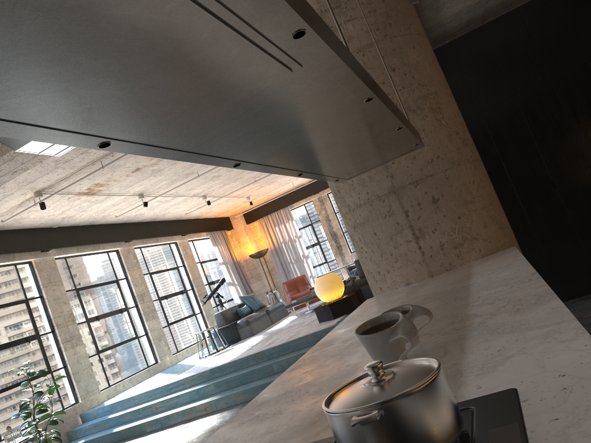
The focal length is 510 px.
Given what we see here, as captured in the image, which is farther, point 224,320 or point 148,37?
point 224,320

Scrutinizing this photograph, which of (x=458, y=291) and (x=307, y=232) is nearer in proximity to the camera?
(x=458, y=291)

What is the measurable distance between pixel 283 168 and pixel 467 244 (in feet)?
5.42

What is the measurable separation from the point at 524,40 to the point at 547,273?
2.45m

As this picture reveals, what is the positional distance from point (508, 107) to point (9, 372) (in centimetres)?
772

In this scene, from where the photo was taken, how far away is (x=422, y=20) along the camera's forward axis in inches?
200

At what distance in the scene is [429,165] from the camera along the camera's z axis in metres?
3.27

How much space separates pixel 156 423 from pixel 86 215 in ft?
13.4

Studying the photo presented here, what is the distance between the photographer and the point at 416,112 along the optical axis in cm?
332

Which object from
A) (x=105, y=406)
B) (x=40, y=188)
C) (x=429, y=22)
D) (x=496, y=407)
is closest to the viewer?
(x=496, y=407)

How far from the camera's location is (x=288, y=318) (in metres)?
10.8

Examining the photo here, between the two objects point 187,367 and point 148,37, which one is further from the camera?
point 187,367

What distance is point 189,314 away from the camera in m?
12.3

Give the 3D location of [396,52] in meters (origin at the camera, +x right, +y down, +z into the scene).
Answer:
(0.66, -1.11, 3.36)

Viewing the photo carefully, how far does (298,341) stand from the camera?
704 cm

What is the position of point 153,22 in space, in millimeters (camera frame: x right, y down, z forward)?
(-202, -284, 730)

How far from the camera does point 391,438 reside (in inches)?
29.1

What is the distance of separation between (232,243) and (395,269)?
12513mm

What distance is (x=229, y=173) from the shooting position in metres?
10.4

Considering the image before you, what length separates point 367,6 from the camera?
133 inches

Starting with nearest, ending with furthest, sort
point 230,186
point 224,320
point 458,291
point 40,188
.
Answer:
1. point 458,291
2. point 40,188
3. point 224,320
4. point 230,186

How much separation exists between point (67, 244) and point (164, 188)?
2003 mm

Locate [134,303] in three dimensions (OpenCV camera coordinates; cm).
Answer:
(-337, 172, 1073)
